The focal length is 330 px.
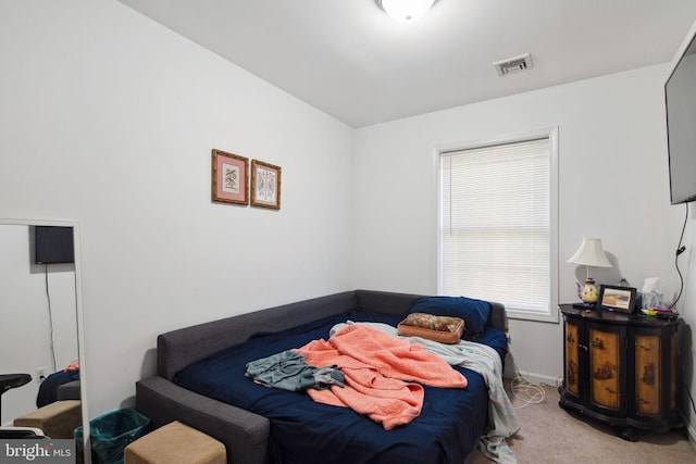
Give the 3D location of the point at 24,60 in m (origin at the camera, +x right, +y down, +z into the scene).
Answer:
(-1.56, -0.83, 1.61)

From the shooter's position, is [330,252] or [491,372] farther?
[330,252]

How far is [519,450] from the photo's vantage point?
2082 mm

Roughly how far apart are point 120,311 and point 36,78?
1273mm

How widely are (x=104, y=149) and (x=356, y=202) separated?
2.68 m

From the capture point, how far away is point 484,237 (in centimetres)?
341

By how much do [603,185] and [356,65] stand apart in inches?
89.4

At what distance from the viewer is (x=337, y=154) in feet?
12.7

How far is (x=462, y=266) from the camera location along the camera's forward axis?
3.52m

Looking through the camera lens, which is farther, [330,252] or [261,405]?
[330,252]

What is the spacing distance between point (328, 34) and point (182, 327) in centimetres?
221

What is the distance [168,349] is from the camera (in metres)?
2.03

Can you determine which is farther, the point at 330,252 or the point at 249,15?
the point at 330,252

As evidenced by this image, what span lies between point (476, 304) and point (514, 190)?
1.20 meters

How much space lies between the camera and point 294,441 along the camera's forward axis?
1.53 meters

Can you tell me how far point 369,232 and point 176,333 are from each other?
2.41 metres

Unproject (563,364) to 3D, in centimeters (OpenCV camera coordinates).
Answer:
(177, 109, 273)

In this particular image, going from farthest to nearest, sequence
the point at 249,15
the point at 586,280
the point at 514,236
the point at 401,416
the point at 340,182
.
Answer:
1. the point at 340,182
2. the point at 514,236
3. the point at 586,280
4. the point at 249,15
5. the point at 401,416

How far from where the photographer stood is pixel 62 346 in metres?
1.68

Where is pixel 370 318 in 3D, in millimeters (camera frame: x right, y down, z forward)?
(228, 889, 3410)

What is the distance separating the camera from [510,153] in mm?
3283

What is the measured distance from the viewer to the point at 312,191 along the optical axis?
3.48 meters

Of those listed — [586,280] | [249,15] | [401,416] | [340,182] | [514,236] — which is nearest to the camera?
[401,416]
